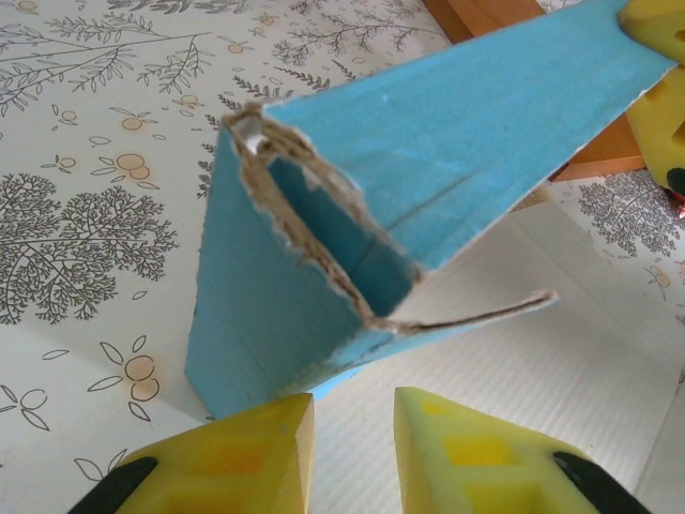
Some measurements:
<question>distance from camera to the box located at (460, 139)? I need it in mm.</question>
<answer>57 mm</answer>
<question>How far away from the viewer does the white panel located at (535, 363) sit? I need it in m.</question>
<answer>0.201 m</answer>
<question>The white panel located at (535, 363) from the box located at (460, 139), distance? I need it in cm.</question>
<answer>17.6 cm</answer>
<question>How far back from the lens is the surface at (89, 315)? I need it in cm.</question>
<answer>15.2 cm</answer>
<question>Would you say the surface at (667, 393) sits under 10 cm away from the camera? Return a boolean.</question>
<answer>false</answer>
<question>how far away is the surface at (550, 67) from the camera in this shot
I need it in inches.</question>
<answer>2.9 in</answer>
